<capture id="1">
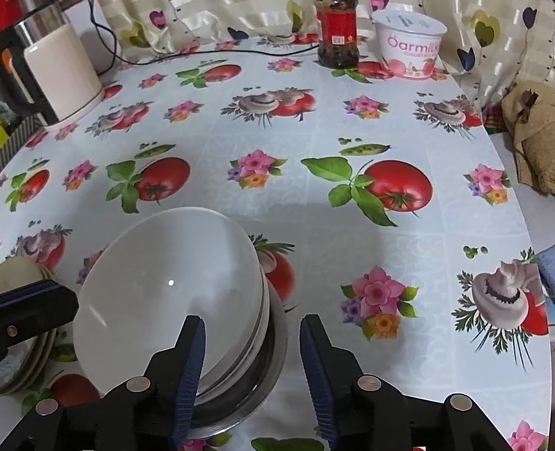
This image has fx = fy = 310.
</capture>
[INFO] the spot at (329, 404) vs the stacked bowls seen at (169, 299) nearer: The spot at (329, 404).
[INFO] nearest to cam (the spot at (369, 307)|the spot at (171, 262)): The spot at (171, 262).
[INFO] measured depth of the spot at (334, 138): 329 mm.
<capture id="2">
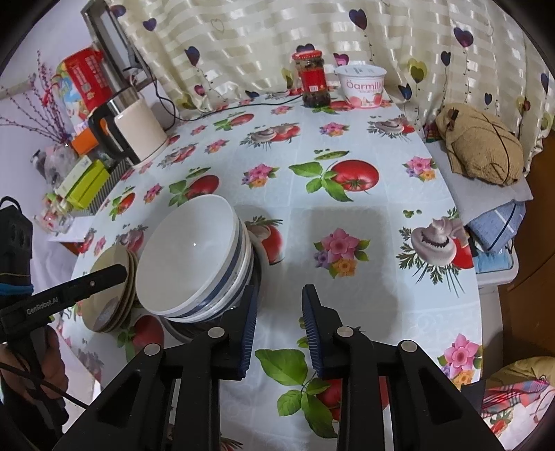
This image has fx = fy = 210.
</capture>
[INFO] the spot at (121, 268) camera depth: 162 mm.
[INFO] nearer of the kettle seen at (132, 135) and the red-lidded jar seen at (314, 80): The red-lidded jar.
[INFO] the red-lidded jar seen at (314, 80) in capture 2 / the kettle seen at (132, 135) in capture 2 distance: 480 mm.
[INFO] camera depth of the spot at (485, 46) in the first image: 435 mm.
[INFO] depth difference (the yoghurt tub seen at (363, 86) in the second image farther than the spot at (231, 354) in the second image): 261 mm.
